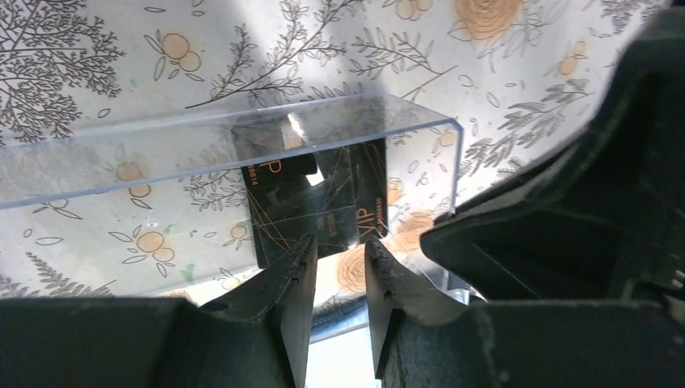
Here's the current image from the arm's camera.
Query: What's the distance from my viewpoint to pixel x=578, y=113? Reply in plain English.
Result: 23.4 cm, roughly.
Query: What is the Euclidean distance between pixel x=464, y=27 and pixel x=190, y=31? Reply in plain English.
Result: About 13.3 cm.
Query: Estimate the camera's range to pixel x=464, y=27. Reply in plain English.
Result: Its depth is about 17.9 cm.
